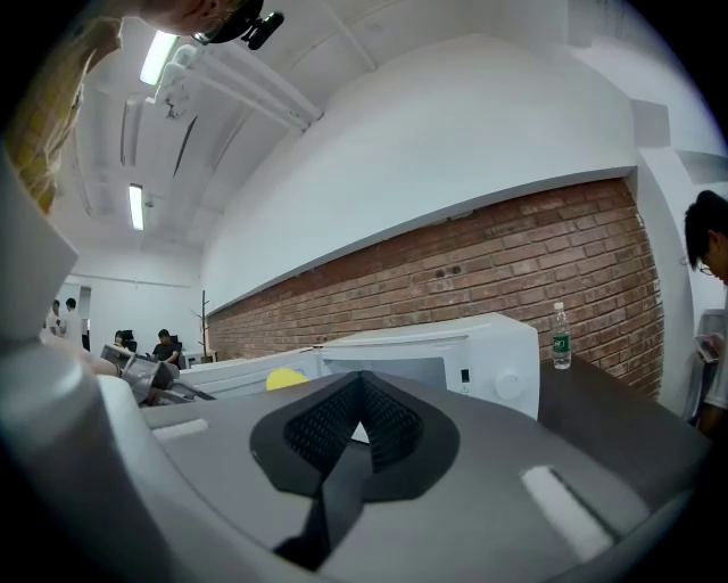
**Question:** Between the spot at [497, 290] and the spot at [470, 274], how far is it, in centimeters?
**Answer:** 12.8 centimeters

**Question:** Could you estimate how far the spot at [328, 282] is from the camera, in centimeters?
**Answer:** 105.0 centimeters

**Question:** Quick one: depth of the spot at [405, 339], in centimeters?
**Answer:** 29.1 centimeters

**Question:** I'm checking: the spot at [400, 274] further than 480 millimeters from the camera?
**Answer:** Yes

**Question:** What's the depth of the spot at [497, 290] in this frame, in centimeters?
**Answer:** 58.5 centimeters

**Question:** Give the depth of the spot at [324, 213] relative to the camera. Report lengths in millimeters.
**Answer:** 931 millimeters

